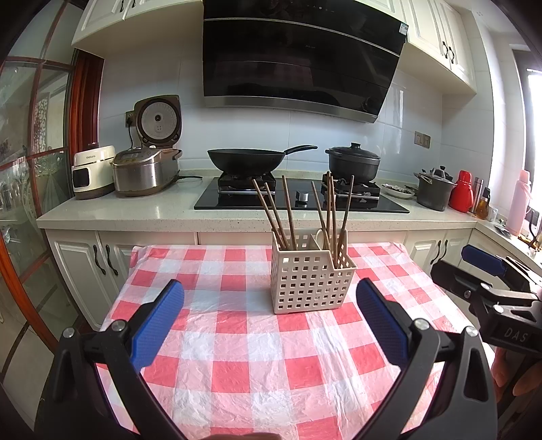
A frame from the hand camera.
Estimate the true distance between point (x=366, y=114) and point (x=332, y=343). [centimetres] 108.5 cm.
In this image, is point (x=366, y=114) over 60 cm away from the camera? Yes.
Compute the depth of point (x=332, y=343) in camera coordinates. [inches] 12.2 in.
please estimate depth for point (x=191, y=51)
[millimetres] 782 mm.
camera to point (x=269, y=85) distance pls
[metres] 0.804 m.
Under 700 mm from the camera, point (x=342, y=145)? No.
